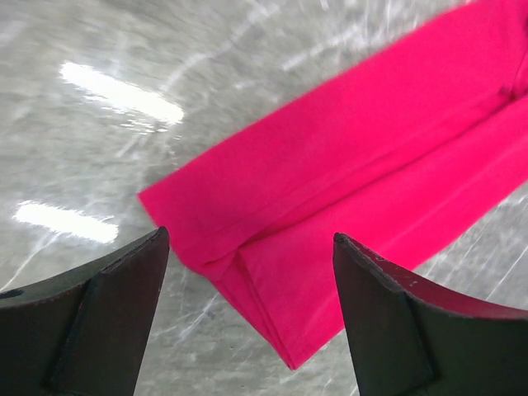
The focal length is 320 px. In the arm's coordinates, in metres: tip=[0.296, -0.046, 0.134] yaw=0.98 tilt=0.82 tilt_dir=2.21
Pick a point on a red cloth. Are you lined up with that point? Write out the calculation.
Red cloth: pixel (393, 156)
Where the gripper would land if lowered straight down: (207, 205)
Error right in the image: about 0.180 m
Error up in the image: about 0.042 m
Image right, in the arm's axes = (cos(yaw), sin(yaw)) = (cos(0.98), sin(0.98)) = (0.557, 0.830)
Image up, in the arm's axes = (-sin(yaw), cos(yaw)) = (-0.830, 0.557)
Move = error right * image right + error up * image up = 0.180 * (0.557, 0.830) + 0.042 * (-0.830, 0.557) = (0.065, 0.173) m
New position = tip + move = (0.296, -0.046) + (0.065, 0.173) = (0.361, 0.127) m
Length of the move = sqrt(0.065^2 + 0.173^2) = 0.185 m
Lined up (within 0.02 m)? 0.185 >= 0.02, so no
